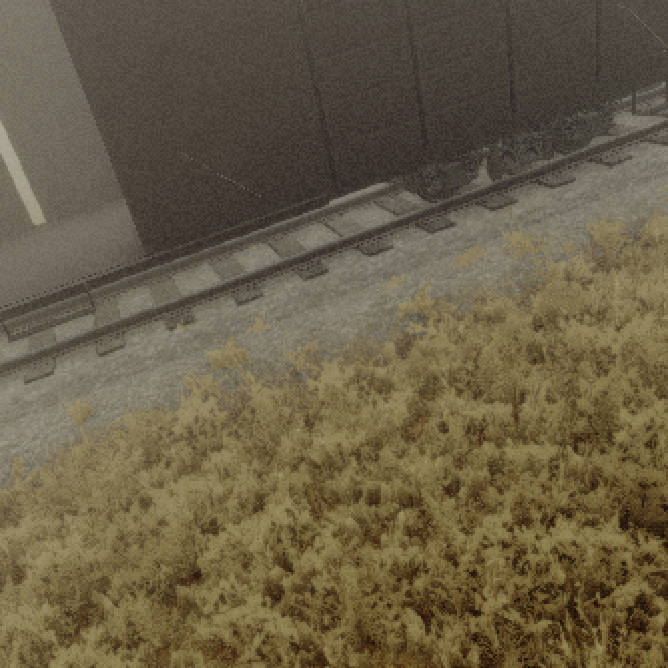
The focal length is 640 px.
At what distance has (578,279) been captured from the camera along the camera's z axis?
872 cm

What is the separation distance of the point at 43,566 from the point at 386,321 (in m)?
4.91

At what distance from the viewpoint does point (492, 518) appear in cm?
500

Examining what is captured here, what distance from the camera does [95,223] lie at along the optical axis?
32.1ft

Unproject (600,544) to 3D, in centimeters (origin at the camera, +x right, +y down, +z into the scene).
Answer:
(189, 153, 473)

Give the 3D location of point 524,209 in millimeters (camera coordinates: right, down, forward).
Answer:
(2776, -1812, 9968)

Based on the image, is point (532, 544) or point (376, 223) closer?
point (532, 544)

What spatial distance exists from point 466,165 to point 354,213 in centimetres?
219

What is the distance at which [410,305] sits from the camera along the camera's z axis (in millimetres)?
8214

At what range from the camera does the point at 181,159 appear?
25.1ft

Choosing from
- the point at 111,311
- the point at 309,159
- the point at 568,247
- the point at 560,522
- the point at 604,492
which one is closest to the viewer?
the point at 560,522

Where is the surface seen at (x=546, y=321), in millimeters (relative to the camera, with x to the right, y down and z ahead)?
(2512, -119, 8004)

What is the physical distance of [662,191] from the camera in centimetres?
980

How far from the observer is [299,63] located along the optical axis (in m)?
7.79

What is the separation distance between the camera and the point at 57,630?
5.21 meters

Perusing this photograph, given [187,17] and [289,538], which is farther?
[187,17]

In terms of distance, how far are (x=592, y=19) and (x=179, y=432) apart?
24.8 feet

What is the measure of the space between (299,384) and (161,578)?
3.15 m

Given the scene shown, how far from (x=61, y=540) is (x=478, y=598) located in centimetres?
408

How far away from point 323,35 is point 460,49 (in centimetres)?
185

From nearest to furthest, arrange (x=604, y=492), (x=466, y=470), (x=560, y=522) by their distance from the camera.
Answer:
1. (x=560, y=522)
2. (x=604, y=492)
3. (x=466, y=470)

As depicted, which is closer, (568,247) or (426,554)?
(426,554)

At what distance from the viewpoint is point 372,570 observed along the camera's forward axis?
16.8ft
